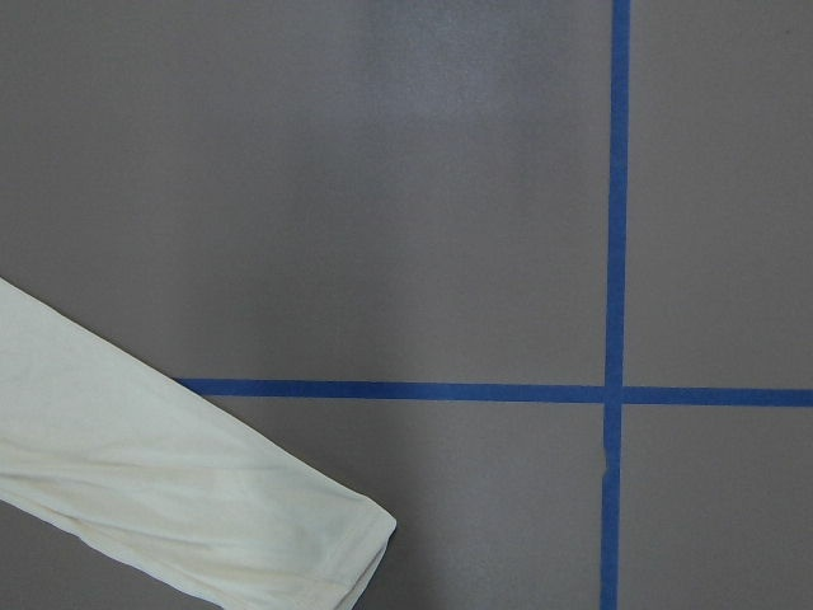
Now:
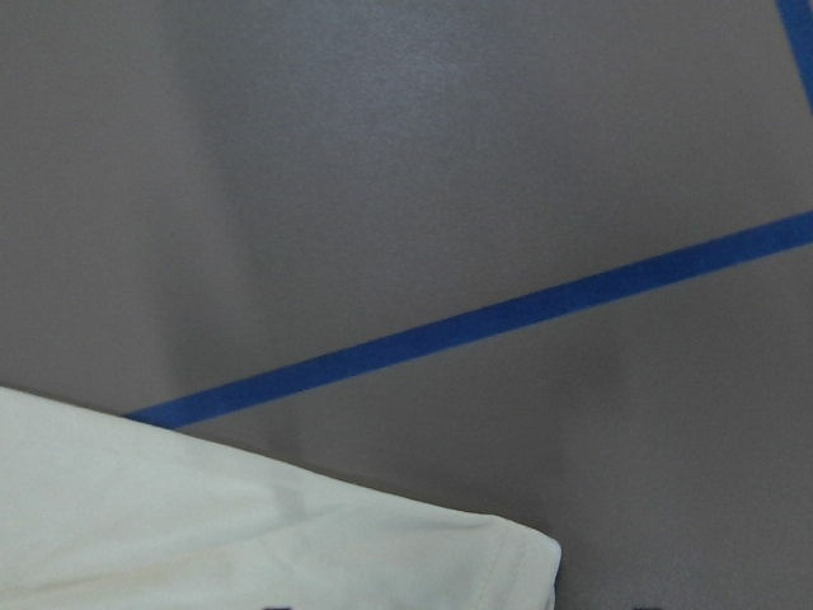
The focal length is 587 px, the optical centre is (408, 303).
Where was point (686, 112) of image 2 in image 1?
[538, 313]
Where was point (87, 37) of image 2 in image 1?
[214, 150]
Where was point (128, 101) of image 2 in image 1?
[229, 197]
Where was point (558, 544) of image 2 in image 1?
[395, 521]
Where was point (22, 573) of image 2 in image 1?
[87, 451]
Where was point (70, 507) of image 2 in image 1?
[127, 422]
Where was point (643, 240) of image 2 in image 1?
[493, 374]
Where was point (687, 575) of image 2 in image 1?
[459, 557]
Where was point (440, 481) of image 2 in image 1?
[343, 469]
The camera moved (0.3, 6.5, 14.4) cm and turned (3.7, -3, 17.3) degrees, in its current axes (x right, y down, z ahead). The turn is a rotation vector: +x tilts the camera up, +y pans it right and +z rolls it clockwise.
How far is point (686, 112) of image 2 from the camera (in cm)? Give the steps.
Match in image 1: (538, 313)
Lens distortion: small
With the camera's turn undone = (538, 313) rotated by (-3.7, 3, -17.3) degrees = (573, 306)
Disparity in y = 306 - 112 = 194 px
Pixels from centre = 306 - 303 = 3 px
Depth = (focal length * move down - pixels from centre * move ahead) / disparity = (587 * 6.5 - 3 * 14.4) / 194 = (3815.5 - 43.2) / 194 = 3772.3 / 194 = 19.4 cm
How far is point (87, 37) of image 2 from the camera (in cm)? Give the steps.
Match in image 1: (214, 150)
Lens distortion: small
With the camera's turn undone = (214, 150) rotated by (-3.7, 3, -17.3) degrees = (219, 249)
Disparity in y = 249 - 37 = 212 px
Pixels from centre = 249 - 303 = -54 px
Depth = (focal length * move down - pixels from centre * move ahead) / disparity = (587 * 6.5 - (-54) * 14.4) / 212 = (3815.5 - (-777.6)) / 212 = 4593.1 / 212 = 21.7 cm
